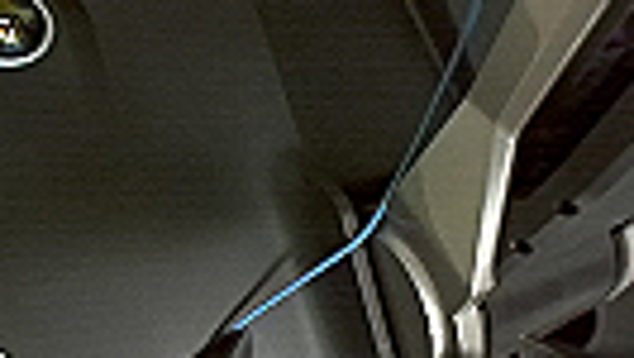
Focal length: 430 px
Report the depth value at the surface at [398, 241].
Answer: 27.3 centimeters.
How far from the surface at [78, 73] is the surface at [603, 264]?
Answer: 38.4 centimeters.
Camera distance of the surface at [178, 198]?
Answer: 30.0 centimeters.
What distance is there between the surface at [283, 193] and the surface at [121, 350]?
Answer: 14.6 centimeters.
